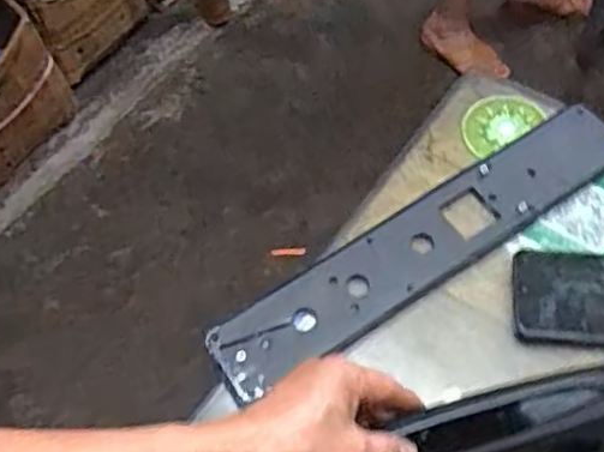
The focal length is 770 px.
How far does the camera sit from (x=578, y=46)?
6.557 ft

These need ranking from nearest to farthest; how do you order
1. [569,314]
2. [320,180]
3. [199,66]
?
[569,314] < [320,180] < [199,66]

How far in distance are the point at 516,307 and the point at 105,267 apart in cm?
126.3

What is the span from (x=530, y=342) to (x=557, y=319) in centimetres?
2.8

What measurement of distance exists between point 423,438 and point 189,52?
5.662 feet

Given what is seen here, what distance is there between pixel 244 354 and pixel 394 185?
0.675 ft

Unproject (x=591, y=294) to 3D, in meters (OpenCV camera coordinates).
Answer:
(0.228, 0.054, 0.597)

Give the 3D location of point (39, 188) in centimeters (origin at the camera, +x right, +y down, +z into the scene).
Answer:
(-61.8, -8.9, 183.8)

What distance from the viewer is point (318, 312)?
2.053 ft

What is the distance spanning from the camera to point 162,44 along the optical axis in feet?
7.028

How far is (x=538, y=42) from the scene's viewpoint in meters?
2.037

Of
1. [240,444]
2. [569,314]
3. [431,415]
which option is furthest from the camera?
[569,314]

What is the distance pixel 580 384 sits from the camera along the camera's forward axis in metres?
0.523

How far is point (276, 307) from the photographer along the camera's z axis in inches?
24.72

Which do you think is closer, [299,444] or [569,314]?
[299,444]

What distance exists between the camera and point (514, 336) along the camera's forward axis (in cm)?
60.0

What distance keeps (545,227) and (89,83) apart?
170.4 centimetres

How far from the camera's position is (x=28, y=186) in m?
1.843

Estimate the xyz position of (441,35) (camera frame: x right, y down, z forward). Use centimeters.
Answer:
(34.7, -47.5, 187.3)

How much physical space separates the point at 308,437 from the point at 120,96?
66.70 inches

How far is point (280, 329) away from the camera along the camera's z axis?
0.618m

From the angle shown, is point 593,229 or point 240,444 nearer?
point 240,444

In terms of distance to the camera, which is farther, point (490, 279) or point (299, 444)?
point (490, 279)
